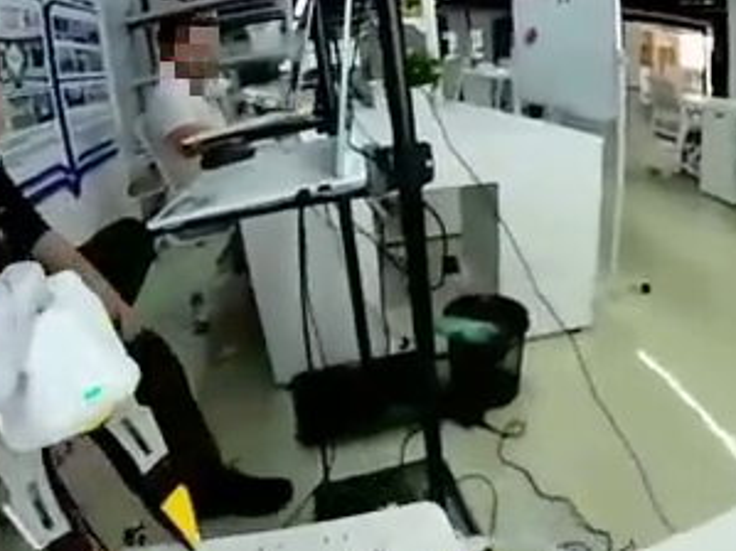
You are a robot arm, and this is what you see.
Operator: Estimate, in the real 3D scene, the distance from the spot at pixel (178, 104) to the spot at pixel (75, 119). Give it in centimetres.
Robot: 136.7 centimetres
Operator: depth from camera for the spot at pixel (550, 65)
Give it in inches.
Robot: 84.0 inches
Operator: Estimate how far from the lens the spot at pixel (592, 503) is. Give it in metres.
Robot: 1.109 metres
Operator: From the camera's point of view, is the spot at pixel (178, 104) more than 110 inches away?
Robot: no
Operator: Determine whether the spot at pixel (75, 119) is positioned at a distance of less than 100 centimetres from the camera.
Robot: no
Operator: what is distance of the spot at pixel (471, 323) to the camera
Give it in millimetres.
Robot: 1413 millimetres
